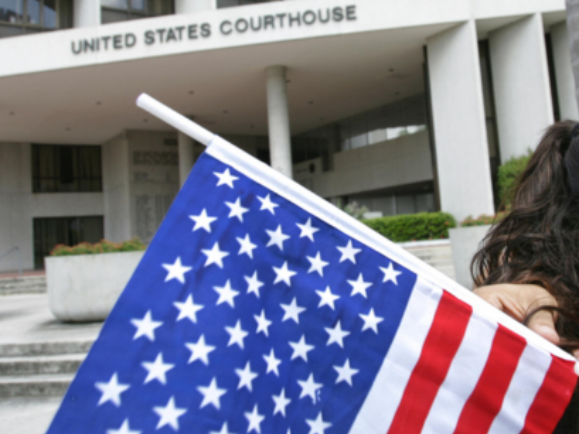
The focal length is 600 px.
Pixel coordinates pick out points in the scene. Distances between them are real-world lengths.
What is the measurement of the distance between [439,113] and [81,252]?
1090 centimetres

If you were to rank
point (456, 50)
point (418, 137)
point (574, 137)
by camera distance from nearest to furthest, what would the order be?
1. point (574, 137)
2. point (456, 50)
3. point (418, 137)

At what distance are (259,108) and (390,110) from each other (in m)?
5.51

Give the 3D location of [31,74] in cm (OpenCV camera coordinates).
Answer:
(-743, -421, 1840)

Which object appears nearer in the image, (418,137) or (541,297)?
(541,297)

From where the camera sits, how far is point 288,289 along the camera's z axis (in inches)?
54.2

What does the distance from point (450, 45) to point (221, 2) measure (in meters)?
7.71

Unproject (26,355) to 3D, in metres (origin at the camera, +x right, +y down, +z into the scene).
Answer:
(-3.38, 1.78, 8.51)

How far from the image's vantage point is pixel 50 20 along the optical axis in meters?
21.3

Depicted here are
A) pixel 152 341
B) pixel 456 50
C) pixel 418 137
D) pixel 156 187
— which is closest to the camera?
pixel 152 341

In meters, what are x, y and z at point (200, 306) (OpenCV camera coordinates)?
(-0.18, 0.18, 1.31)

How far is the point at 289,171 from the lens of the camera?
20467 millimetres

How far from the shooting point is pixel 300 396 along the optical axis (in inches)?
52.7

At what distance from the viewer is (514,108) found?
16.6m

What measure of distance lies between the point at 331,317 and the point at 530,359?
0.45 meters

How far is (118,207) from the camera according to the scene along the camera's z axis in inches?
1123

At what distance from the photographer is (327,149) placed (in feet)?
94.4

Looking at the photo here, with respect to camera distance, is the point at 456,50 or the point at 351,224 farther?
the point at 456,50

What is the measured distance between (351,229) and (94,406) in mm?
627

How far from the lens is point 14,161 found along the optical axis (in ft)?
94.7

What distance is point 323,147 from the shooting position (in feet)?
95.9

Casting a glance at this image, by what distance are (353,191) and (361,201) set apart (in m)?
0.90

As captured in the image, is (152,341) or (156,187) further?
(156,187)
